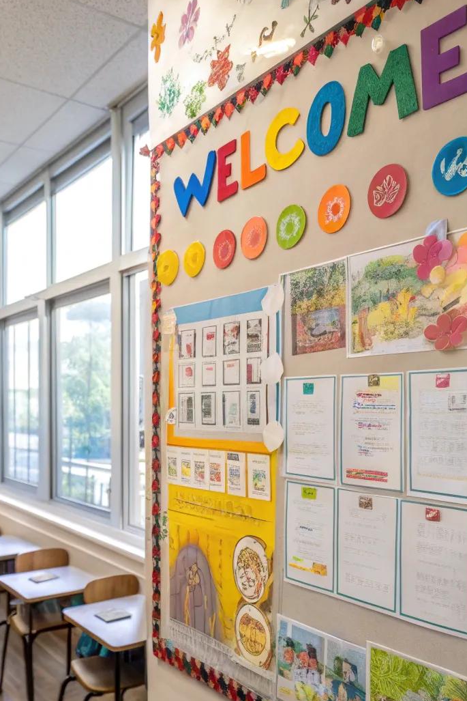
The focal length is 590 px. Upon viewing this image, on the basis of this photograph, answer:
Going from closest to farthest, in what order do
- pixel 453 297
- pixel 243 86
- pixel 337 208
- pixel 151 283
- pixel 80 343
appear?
pixel 453 297 → pixel 337 208 → pixel 243 86 → pixel 151 283 → pixel 80 343

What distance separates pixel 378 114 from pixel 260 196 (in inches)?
15.8

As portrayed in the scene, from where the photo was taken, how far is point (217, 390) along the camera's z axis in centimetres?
179

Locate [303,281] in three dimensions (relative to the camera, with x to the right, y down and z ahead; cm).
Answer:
(18, -17, 156)

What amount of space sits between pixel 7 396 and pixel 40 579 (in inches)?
99.1

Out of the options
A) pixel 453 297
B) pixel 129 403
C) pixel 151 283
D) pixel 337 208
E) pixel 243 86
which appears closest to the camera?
pixel 453 297

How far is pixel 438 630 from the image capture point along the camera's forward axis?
118 cm

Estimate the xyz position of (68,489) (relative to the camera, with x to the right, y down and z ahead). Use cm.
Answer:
(-125, 105, 432)

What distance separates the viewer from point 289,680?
1474mm

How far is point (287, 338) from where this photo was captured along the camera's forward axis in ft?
5.21

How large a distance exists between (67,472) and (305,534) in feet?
10.7

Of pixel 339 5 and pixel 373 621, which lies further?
pixel 339 5

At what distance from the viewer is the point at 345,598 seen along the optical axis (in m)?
1.36

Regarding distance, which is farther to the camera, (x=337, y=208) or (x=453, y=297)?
(x=337, y=208)

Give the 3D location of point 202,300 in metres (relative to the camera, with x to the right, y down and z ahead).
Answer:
(-0.10, -0.15, 1.90)

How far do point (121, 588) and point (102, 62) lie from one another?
2718 millimetres

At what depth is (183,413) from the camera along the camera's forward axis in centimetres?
192

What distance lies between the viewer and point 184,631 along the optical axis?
1825mm

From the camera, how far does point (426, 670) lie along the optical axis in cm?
119

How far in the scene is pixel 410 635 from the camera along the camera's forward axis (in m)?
1.23

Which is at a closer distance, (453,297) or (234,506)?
(453,297)

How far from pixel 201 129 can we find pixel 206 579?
55.4 inches

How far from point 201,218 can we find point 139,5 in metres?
1.37
